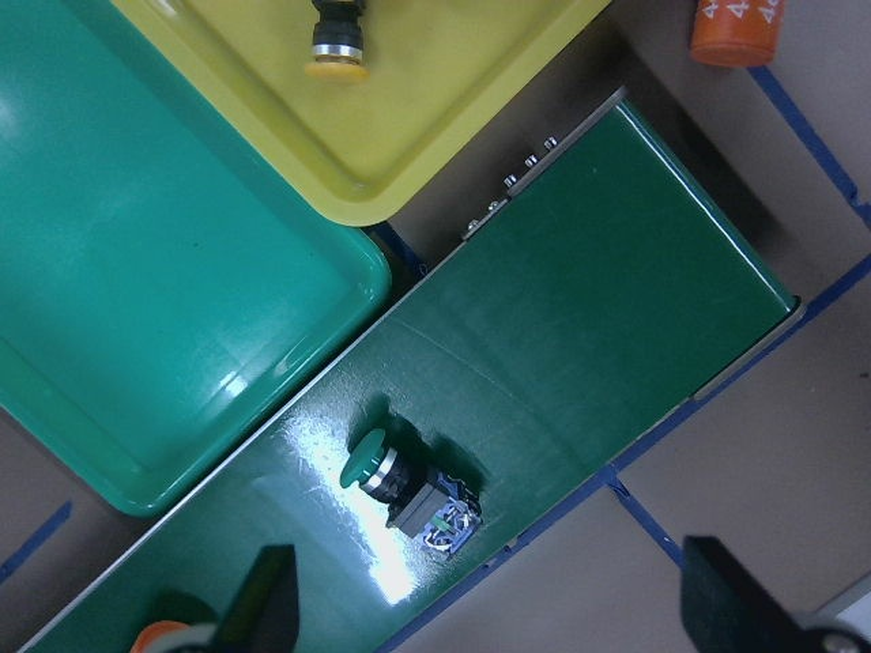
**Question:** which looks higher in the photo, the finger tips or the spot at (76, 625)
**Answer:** the finger tips

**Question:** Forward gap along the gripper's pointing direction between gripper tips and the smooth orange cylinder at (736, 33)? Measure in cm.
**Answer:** 18.9cm

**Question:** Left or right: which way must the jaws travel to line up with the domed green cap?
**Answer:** left

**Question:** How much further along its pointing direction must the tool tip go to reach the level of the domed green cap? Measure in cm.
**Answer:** 17.4cm

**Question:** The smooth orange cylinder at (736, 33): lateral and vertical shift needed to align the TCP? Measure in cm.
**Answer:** right: 14.2cm; up: 19.0cm

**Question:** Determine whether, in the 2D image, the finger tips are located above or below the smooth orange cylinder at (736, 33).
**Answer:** below

